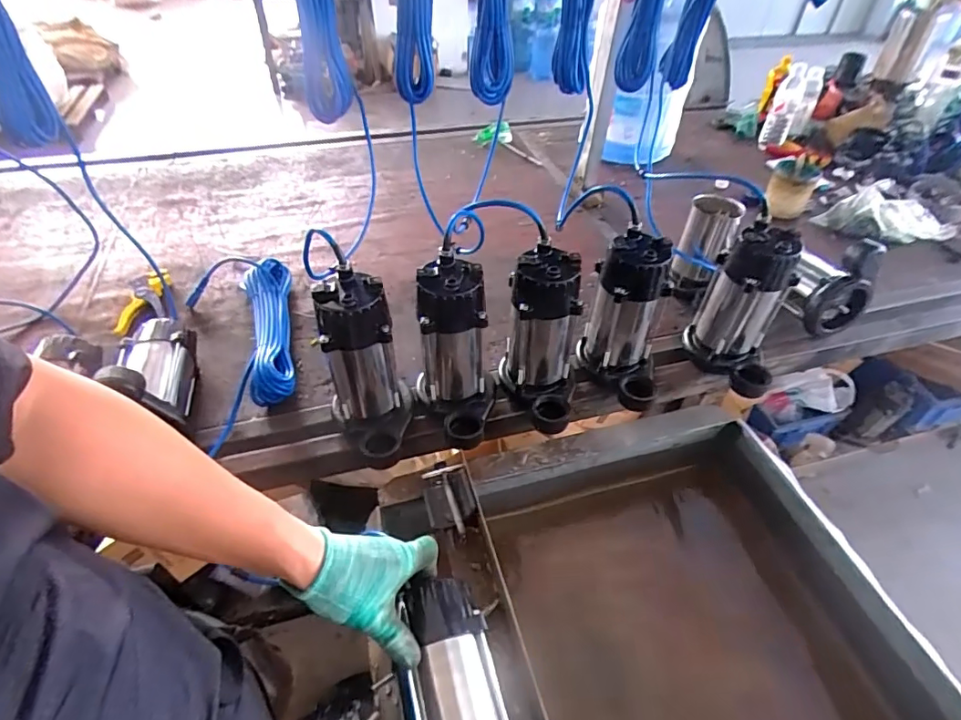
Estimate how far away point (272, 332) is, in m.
0.882
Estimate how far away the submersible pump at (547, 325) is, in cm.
73.7
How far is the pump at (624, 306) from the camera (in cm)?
78.2
